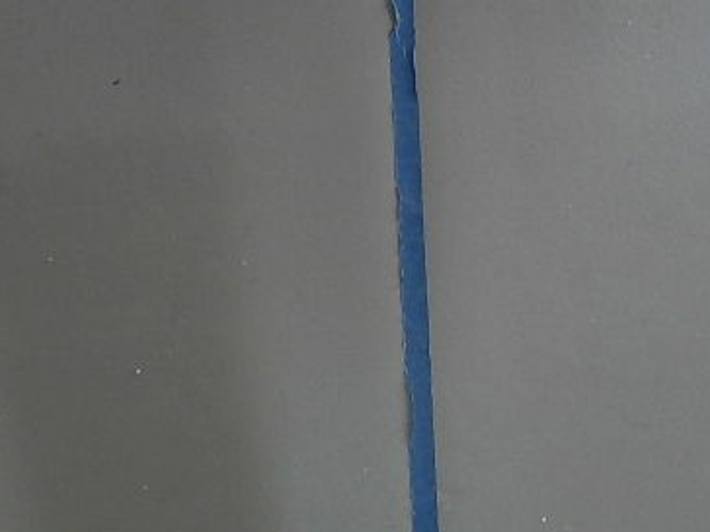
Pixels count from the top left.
Could you estimate how far the spot at (675, 149) is from the camera?
Approx. 344 mm
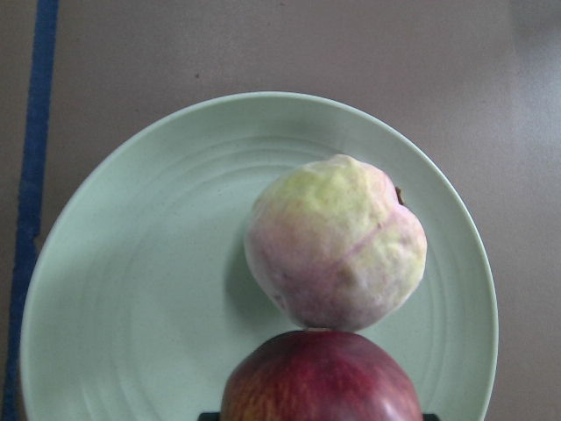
Could you estimate how far the spot at (515, 292) is from the camera?
Approx. 259 mm
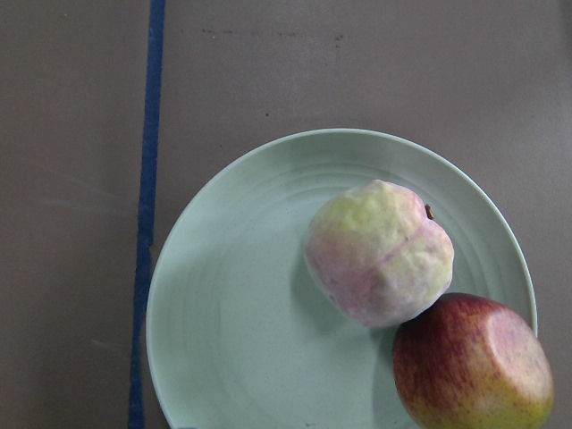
Could you estimate how far the spot at (405, 257) is from the camera?
Approx. 199 mm
